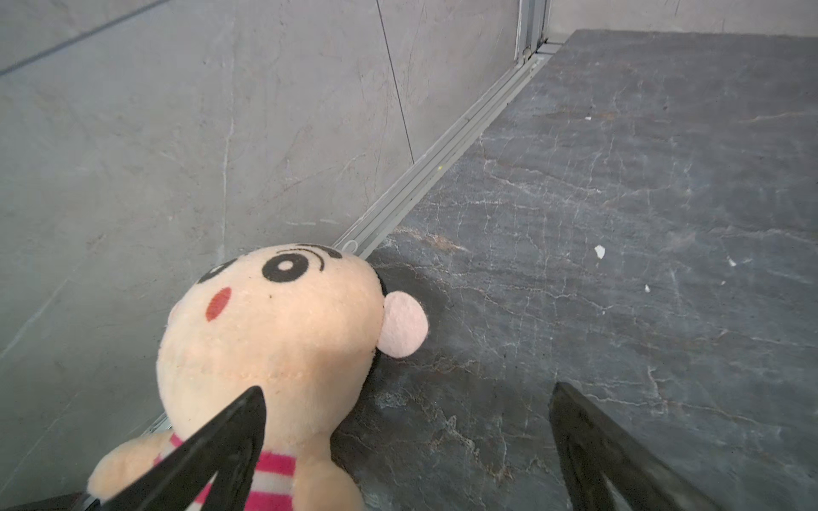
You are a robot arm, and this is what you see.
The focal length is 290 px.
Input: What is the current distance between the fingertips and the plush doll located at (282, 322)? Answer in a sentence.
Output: The plush doll located at (282, 322) sits 66 mm from the gripper's fingertips.
